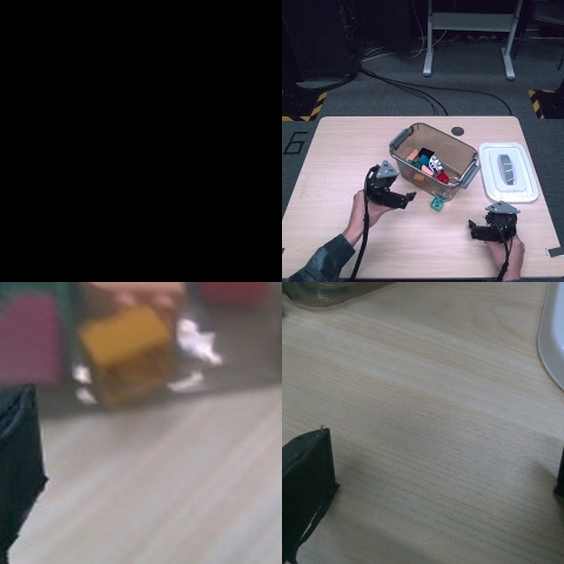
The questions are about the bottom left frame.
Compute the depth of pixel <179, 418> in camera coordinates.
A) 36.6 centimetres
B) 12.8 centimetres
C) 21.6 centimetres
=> C)
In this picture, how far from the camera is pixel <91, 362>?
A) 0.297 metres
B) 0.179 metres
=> B)
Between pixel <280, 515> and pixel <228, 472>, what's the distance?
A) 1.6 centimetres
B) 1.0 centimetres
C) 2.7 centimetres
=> C)
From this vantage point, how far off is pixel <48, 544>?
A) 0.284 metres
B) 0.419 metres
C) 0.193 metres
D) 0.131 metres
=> C)
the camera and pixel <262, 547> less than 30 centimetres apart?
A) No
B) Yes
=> B)
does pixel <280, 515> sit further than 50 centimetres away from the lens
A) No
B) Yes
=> A)
